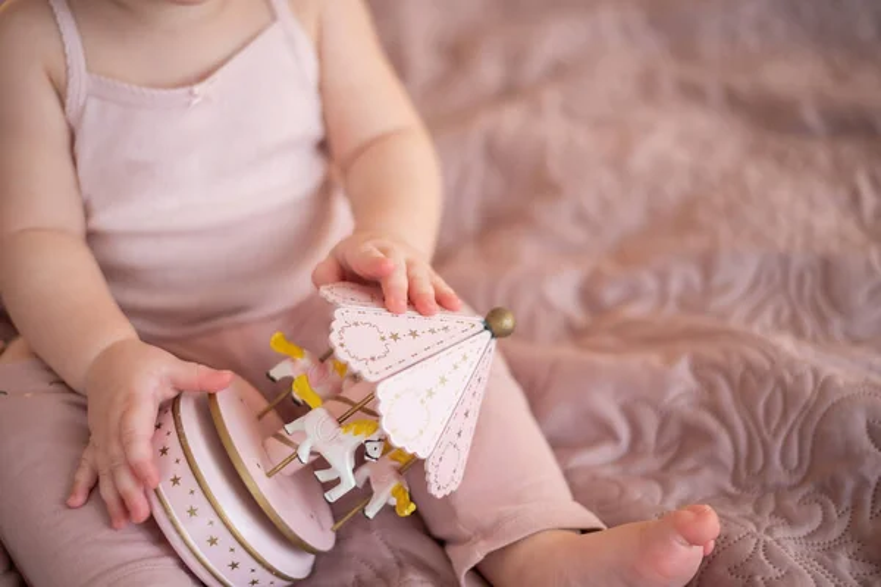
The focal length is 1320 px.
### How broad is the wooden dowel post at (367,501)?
0.4 cm.

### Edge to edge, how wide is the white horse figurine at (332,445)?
4.1 cm.

